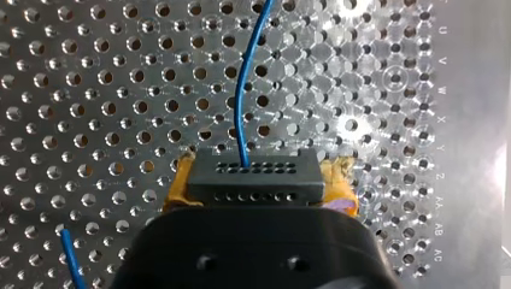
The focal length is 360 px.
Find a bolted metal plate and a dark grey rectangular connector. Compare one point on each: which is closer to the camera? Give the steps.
Bolted metal plate: pixel (119, 69), depth: about 23.2 cm
Dark grey rectangular connector: pixel (281, 181), depth: about 11.0 cm
Depths: 11.0 < 23.2
Closer to the camera: dark grey rectangular connector
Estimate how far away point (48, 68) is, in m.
0.23
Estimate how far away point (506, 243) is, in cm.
28.2
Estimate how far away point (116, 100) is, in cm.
23.5
